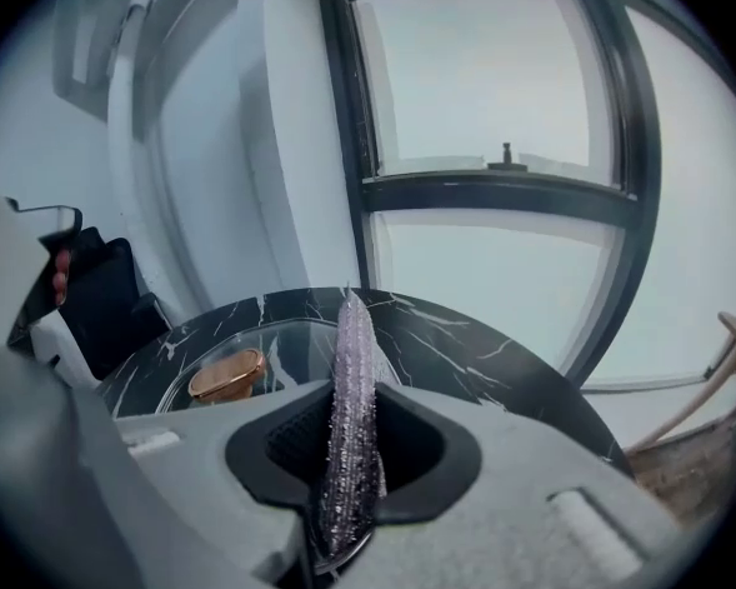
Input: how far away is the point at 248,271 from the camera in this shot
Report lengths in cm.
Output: 53.8 cm
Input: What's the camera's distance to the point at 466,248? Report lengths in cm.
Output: 56.5 cm
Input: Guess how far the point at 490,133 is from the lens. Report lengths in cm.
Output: 37.7 cm
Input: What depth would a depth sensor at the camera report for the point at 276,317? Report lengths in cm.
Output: 32.6 cm
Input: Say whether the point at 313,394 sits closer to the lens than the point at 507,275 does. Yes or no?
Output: Yes
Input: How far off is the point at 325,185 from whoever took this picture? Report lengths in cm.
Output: 42.2 cm
